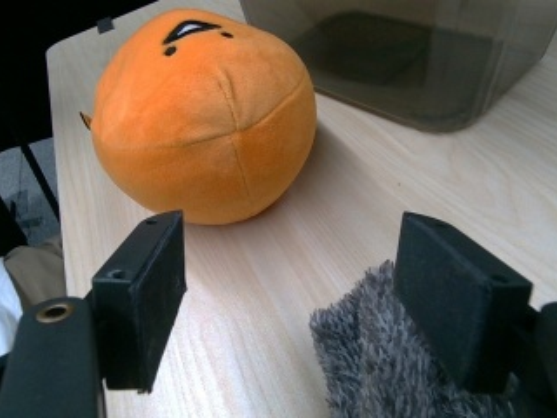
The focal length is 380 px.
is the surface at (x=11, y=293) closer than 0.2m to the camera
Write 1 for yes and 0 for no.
0
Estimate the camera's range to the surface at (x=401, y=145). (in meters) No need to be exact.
0.25m
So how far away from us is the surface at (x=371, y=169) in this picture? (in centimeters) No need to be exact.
24cm
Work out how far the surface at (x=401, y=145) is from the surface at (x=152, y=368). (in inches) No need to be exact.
9in
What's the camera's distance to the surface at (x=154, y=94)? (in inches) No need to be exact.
6in
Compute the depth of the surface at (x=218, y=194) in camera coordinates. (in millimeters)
175mm
